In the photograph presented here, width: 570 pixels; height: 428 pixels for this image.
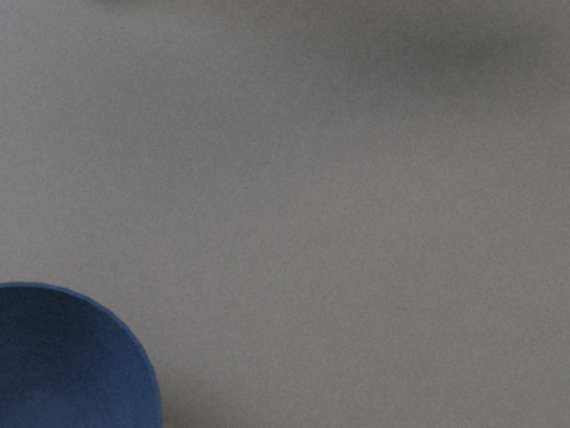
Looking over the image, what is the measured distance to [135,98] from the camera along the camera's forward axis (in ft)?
2.603

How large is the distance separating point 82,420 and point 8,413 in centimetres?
4.8

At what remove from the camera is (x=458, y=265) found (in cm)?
72.8

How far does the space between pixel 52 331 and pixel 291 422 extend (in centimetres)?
16.6

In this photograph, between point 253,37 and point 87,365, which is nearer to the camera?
point 87,365

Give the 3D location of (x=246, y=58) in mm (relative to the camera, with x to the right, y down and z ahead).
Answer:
(-30, -122, 813)

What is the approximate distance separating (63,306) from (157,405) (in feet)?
0.314

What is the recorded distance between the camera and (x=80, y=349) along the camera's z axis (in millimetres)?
671

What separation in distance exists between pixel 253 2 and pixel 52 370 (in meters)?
0.343

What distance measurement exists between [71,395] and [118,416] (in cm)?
3.9

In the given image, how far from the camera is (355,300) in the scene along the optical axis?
0.714m

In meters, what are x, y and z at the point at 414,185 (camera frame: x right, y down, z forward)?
(0.095, -0.021, 0.759)

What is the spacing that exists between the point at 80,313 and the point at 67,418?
70 millimetres

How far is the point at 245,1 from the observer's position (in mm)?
841

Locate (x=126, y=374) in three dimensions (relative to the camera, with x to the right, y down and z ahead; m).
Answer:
(-0.100, 0.101, 0.653)

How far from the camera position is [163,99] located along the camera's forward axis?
0.793 m

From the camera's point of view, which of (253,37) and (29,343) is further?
(253,37)

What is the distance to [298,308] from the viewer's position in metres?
0.711

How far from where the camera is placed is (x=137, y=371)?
643mm

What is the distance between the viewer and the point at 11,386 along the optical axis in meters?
0.677
